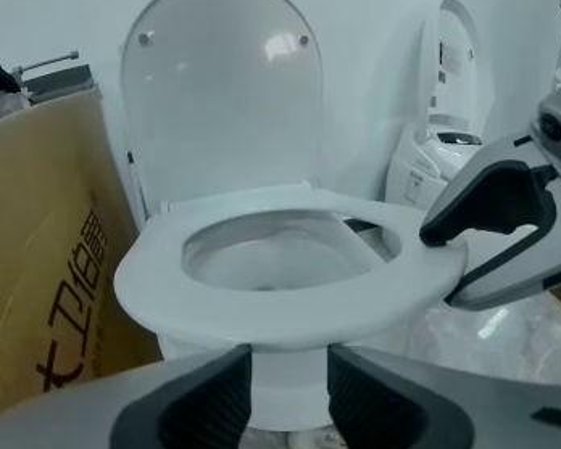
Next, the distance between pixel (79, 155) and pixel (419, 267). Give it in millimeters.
501 mm.
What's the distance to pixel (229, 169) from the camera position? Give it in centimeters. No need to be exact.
45 cm.
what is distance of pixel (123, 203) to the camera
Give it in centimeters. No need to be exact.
55 cm.
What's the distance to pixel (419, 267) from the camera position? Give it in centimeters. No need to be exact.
13 cm.
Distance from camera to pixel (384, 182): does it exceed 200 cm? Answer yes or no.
No.
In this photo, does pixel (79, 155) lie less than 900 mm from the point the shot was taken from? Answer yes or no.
Yes.
